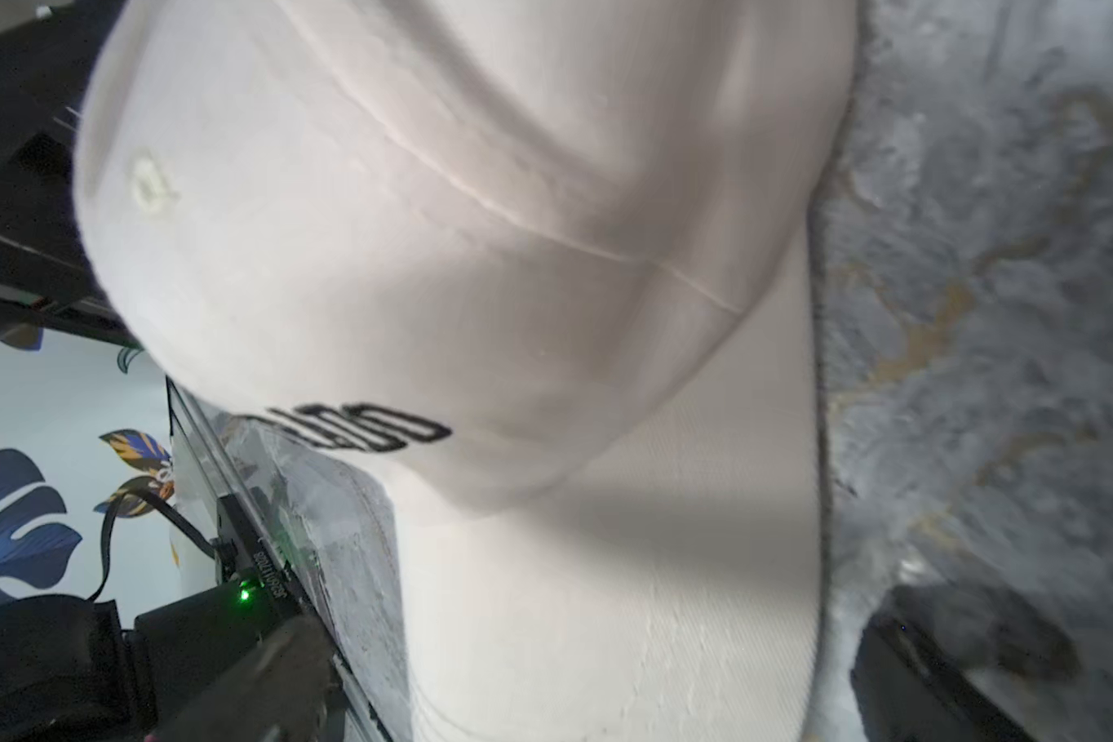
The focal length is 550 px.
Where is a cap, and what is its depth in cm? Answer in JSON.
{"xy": [464, 105], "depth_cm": 5.9}
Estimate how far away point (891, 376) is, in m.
0.090
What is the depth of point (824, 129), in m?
0.088
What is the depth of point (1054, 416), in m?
0.076
